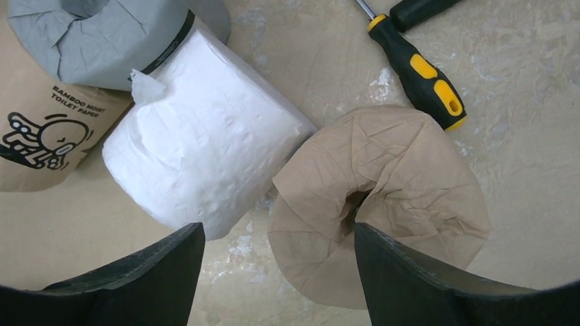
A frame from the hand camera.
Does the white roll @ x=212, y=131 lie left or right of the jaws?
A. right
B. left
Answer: B
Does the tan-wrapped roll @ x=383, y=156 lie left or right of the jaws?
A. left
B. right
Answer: B
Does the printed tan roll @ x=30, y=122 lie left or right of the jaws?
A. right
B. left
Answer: B
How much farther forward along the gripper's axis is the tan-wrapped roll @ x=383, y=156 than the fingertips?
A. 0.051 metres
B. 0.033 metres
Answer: B
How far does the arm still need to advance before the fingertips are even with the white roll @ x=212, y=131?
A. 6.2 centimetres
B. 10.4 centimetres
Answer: A
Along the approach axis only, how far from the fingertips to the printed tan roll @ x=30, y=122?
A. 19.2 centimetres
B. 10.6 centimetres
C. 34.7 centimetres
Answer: B
